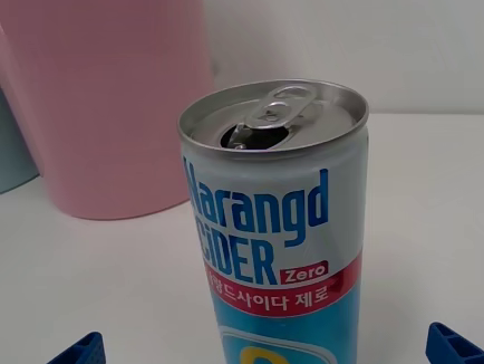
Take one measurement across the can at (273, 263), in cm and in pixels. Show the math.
Physical size ≈ 4.7 cm
Edge pixels: (205, 263), (360, 263)
Size in the image = 360 − 205 = 155 px
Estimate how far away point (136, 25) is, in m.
0.258
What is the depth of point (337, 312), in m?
0.135
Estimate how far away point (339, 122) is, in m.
0.117
